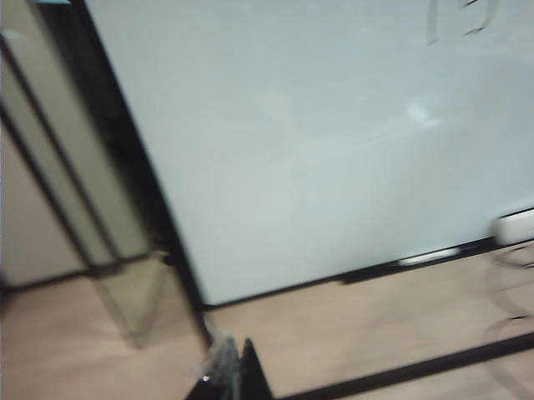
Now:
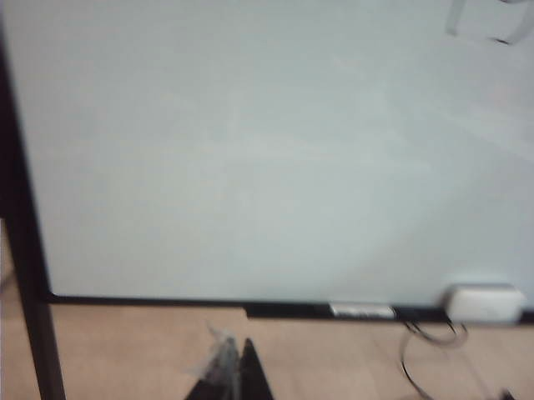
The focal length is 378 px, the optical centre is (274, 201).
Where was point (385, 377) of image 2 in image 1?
[484, 309]
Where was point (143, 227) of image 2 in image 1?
[256, 242]
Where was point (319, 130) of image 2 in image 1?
[353, 141]
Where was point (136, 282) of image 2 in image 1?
[261, 279]
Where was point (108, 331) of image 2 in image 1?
[239, 328]
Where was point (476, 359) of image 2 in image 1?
out of view
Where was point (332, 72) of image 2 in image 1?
[350, 102]
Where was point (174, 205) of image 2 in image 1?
[272, 221]
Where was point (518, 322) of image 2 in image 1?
out of view
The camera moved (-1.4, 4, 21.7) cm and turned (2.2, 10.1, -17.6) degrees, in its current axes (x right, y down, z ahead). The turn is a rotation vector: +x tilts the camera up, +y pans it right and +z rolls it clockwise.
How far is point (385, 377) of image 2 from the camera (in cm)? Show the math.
Same point in image 1: (484, 309)
Lens distortion: small
Corrected for the turn = (484, 309) rotated by (-2.2, -10.1, 17.6) degrees = (366, 362)
Parallax in x = 366 - 385 = -19 px
Pixels from centre = 366 - 274 = 92 px
Depth = (focal length × move right - pixels from centre × move ahead) / parallax = (378 × (-1.4) - 92 × 21.7) / (-19) = (-529.2 - 1996.4) / (-19) = -2525.6 / (-19) = 132.9 cm
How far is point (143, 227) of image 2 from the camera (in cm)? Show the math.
Same point in image 1: (256, 242)
Lens distortion: small
Corrected for the turn = (256, 242) rotated by (-2.2, -10.1, 17.6) degrees = (174, 240)
Parallax in x = 174 - 143 = 31 px
Pixels from centre = 174 - 274 = -100 px
Depth = (focal length × move right - pixels from centre × move ahead) / parallax = (378 × (-1.4) - (-100) × 21.7) / 31 = (-529.2 - (-2170)) / 31 = 1640.8 / 31 = 52.9 cm
